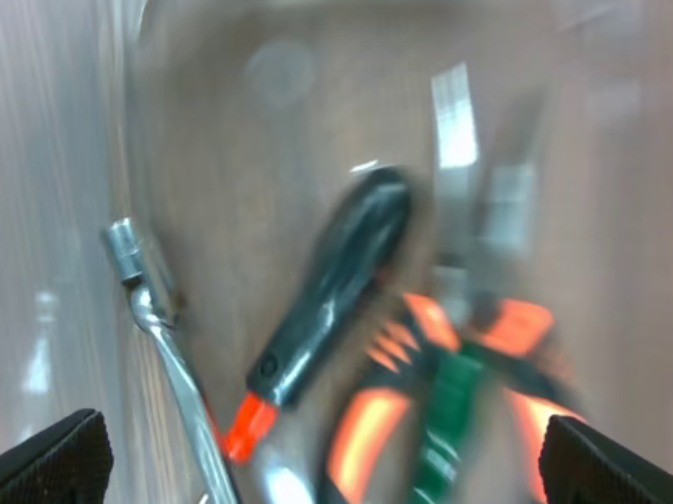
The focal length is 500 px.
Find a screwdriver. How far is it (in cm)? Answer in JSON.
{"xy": [361, 238], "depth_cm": 16.5}
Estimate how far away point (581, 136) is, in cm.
17.4
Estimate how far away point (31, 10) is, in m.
0.161
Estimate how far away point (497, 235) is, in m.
0.175
